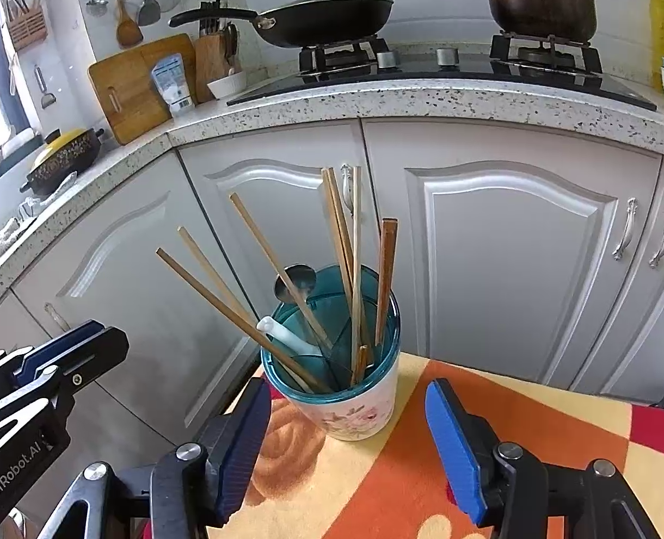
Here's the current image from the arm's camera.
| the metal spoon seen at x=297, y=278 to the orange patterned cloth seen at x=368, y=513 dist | 23 cm |
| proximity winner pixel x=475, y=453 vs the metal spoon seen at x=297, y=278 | pixel x=475, y=453 |
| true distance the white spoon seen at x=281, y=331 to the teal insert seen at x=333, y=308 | 6 cm |
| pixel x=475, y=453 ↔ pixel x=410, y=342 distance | 72 cm |
